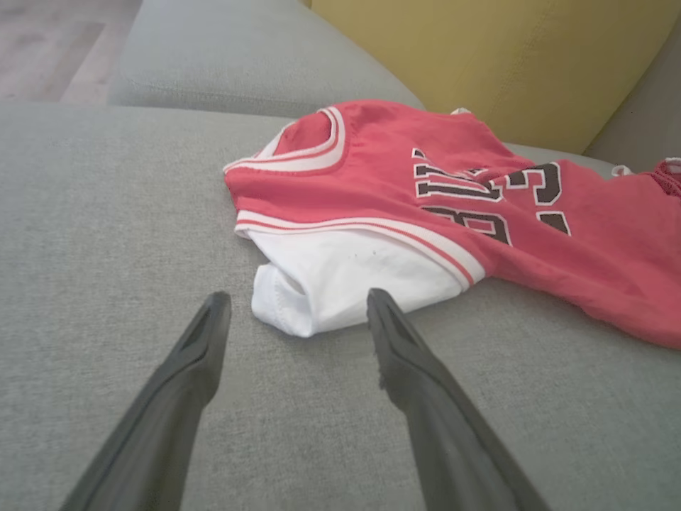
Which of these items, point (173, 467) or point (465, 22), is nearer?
point (173, 467)

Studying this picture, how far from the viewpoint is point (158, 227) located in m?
0.194

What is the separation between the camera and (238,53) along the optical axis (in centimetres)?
56.4

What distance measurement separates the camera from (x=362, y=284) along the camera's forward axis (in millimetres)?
180

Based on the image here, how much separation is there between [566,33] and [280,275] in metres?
0.641

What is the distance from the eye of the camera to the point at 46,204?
0.184 meters

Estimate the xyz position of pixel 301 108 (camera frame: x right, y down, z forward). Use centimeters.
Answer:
(-6.1, -23.1, 54.8)

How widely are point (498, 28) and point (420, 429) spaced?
70.8 cm

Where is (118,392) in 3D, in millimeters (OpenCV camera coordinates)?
(-90, 56, 127)

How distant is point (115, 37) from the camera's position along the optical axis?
159.3cm

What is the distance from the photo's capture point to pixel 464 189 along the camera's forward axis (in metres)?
0.274

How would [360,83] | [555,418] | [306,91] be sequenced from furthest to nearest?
[360,83], [306,91], [555,418]

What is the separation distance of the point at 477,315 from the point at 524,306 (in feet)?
0.131

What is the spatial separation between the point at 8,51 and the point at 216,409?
6.170 feet

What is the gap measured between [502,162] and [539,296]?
0.520ft

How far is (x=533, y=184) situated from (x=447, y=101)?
46.5cm

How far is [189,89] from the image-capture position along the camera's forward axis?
1.585 ft

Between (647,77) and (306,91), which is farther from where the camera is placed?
(647,77)

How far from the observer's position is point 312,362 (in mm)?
163

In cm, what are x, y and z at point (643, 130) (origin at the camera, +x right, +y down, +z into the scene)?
(56.4, -23.2, 70.1)

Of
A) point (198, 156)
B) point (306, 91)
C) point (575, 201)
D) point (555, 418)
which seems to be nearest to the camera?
point (555, 418)

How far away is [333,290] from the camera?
0.567 ft

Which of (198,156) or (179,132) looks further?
(179,132)
